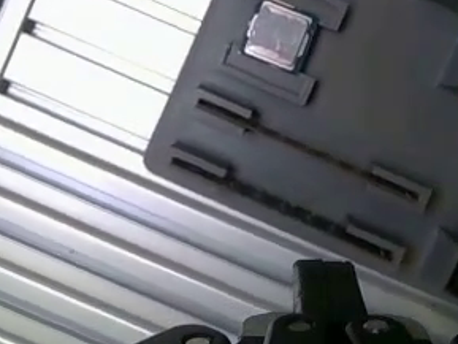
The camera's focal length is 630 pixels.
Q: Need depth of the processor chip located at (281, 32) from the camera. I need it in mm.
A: 357 mm or so.
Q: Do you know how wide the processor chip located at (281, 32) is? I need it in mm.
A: Best guess: 36 mm.
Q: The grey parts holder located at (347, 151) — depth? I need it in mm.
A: Looks like 369 mm.
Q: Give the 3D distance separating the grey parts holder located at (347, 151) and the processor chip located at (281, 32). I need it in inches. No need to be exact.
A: Roughly 3 in in a straight line.
